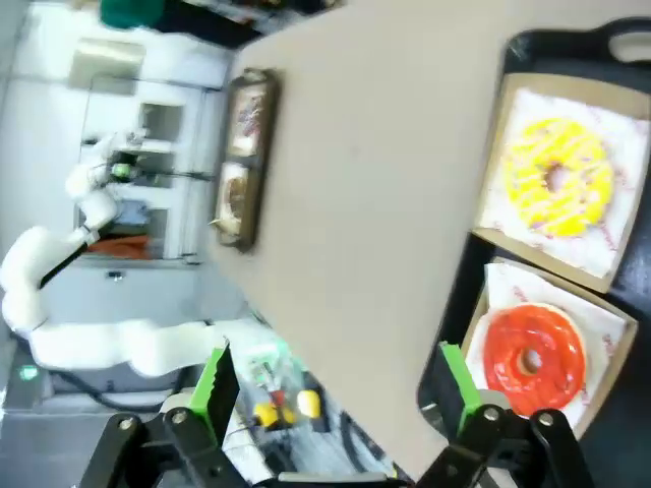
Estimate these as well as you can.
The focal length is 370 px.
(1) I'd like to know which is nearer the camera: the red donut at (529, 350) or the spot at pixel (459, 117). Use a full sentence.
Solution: Of the red donut at (529, 350) and the spot at pixel (459, 117), the shallower in depth is the red donut at (529, 350).
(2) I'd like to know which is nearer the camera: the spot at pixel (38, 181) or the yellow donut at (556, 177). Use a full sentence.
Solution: Of the spot at pixel (38, 181) and the yellow donut at (556, 177), the shallower in depth is the yellow donut at (556, 177).
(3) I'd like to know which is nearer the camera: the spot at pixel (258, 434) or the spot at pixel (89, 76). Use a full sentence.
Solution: Of the spot at pixel (258, 434) and the spot at pixel (89, 76), the shallower in depth is the spot at pixel (258, 434).
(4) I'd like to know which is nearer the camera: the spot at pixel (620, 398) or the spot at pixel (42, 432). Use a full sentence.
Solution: Of the spot at pixel (620, 398) and the spot at pixel (42, 432), the shallower in depth is the spot at pixel (620, 398).
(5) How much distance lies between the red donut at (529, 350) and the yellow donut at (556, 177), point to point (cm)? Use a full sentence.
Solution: The yellow donut at (556, 177) lies at a distance from the red donut at (529, 350) of about 13.3 cm.
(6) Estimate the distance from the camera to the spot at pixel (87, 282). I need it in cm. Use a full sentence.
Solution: The spot at pixel (87, 282) sits 372.1 cm from the camera.
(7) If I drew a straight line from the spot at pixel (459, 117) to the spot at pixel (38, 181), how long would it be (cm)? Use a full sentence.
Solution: The distance of the spot at pixel (459, 117) from the spot at pixel (38, 181) is about 446.1 cm.
